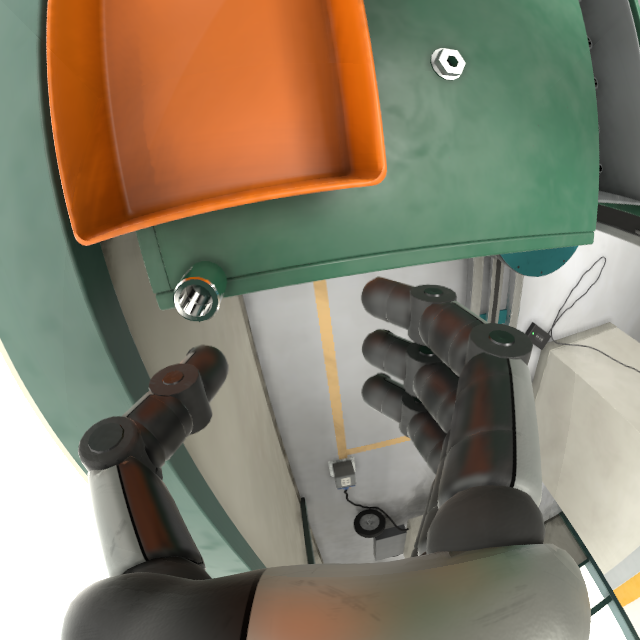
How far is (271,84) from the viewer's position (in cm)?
16.7

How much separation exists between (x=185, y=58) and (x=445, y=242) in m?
0.23

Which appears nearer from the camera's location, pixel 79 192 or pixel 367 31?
pixel 367 31

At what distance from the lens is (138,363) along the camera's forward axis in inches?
10.00

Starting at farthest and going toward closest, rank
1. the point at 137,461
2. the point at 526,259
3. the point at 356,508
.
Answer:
the point at 356,508 > the point at 526,259 > the point at 137,461

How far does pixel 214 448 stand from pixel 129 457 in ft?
1.42

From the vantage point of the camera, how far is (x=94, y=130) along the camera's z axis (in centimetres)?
14.1

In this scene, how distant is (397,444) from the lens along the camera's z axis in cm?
139.6

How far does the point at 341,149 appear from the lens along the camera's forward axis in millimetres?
193

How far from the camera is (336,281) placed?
3.311ft

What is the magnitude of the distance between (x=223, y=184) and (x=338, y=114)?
8.7 centimetres

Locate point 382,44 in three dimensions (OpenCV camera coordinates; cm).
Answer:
(4.2, -18.7, 16.4)

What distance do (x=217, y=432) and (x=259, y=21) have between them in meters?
0.53

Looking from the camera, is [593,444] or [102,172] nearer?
[102,172]

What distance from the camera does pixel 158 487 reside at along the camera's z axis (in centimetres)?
6.9

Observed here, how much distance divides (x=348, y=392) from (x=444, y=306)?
115.3 centimetres

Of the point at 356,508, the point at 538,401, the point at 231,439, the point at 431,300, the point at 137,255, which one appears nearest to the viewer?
the point at 431,300

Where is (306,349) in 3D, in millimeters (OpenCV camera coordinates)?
(-46, 100, 1102)

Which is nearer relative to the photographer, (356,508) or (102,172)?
(102,172)

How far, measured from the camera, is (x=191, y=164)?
18.3 cm

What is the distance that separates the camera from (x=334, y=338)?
43.24 inches

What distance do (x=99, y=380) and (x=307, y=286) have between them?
0.81 metres

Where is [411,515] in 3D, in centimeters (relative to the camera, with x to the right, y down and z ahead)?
(57.7, 123.3, 175.9)
